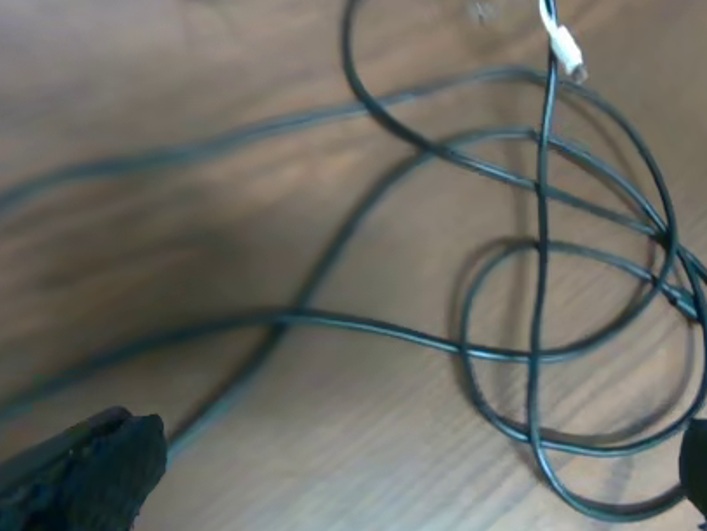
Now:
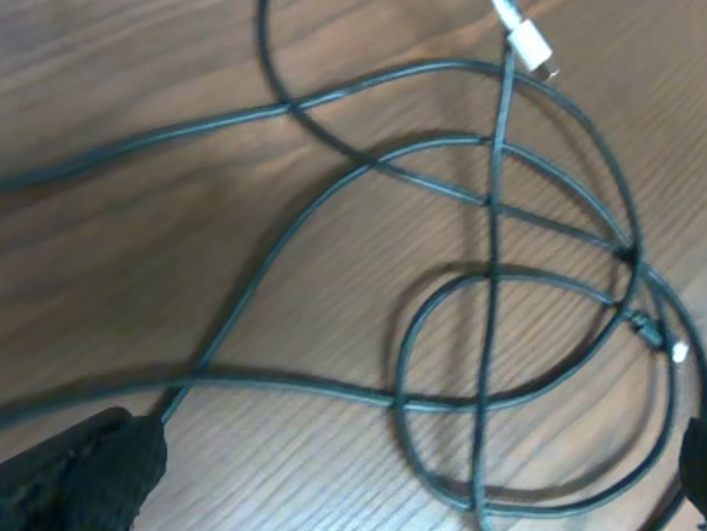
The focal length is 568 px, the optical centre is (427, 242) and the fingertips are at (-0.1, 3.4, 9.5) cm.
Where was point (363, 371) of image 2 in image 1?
[433, 323]
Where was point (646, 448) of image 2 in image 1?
[685, 407]
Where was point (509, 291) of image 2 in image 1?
[557, 263]
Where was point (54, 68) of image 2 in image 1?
[185, 79]
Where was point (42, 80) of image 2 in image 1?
[176, 89]
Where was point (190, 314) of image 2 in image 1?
[292, 267]
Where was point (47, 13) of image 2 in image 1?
[182, 37]
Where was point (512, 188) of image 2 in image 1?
[559, 177]
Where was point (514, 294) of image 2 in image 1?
[562, 266]
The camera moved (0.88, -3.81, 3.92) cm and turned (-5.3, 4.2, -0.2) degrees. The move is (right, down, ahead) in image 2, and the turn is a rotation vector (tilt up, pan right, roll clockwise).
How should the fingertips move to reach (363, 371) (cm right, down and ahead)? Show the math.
In image 1: (433, 323)
Lens distortion: small
Without the rotation = (433, 323) rotated by (5.3, -4.2, 0.2) degrees = (391, 270)
Disparity in y = 270 - 371 = -101 px
Pixels from centre = 270 - 242 = 28 px
Depth = (focal length * move down - pixels from centre * move ahead) / disparity = (568 * (-3.81) - 28 * 3.92) / (-101) = (-2164.08 - 109.76) / (-101) = -2273.84 / (-101) = 22.5 cm
Right of the camera = (x - centre x) * depth / focal length = (363 - 427) * 22.5 / 568 = -2.5 cm
Down from the camera = (y - centre y) * depth / focal length = (371 - 242) * 22.5 / 568 = 5.1 cm
Offset = (right, down, depth) - fingertips = (-2.5, 5.1, 22.5) - (-0.1, 3.4, 9.5) = (-2.4, 1.7, 13.0) cm
Would closing now pinch that exact spot? no
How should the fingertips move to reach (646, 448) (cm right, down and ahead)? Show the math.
In image 1: (685, 407)
Lens distortion: small
Without the rotation = (685, 407) rotated by (5.3, -4.2, 0.2) degrees = (631, 348)
Disparity in y = 348 - 448 = -100 px
Pixels from centre = 348 - 242 = 106 px
Depth = (focal length * move down - pixels from centre * move ahead) / disparity = (568 * (-3.81) - 106 * 3.92) / (-100) = (-2164.08 - 415.52) / (-100) = -2579.6 / (-100) = 25.8 cm
Right of the camera ≈ 10.1 cm
Down from the camera ≈ 9.4 cm
Offset = (right, down, depth) - fingertips = (10.1, 9.4, 25.8) - (-0.1, 3.4, 9.5) = (10.2, 6.0, 16.3) cm
Would closing now pinch that exact spot? no
